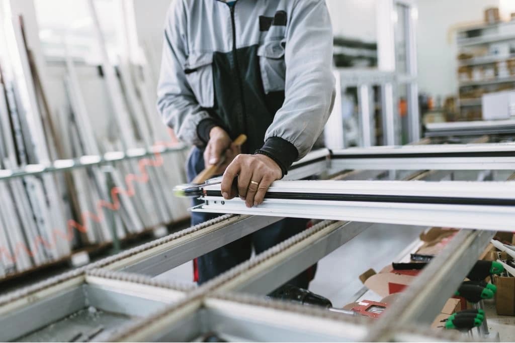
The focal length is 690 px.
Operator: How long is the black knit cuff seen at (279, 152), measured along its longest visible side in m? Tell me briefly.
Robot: Roughly 0.10 meters at its longest.
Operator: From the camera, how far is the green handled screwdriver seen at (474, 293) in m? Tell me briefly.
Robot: 1.93 meters.
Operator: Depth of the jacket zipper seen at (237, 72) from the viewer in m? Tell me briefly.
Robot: Somewhere near 2.38 meters.
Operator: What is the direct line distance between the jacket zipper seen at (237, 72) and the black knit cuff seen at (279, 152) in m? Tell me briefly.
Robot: Estimated: 0.53 meters.
